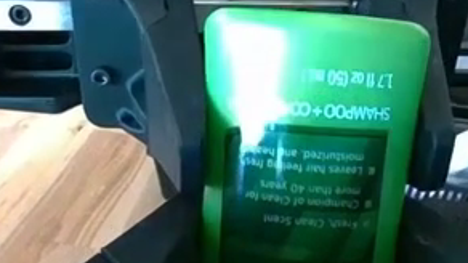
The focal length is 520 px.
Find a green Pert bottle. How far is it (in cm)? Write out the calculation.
Position in the image: (314, 72)
Edges: (205, 210), (398, 221)
Span in pixels = sqrt((398 - 205)^2 + (221 - 210)^2) = 193 px
Physical span: about 3.3 cm
Distance = focal length * physical span / span in pixels = 520 * 3.3 / 193 = 8.9 cm
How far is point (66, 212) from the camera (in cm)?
41.3
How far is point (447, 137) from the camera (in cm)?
10.3
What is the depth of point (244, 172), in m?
0.088
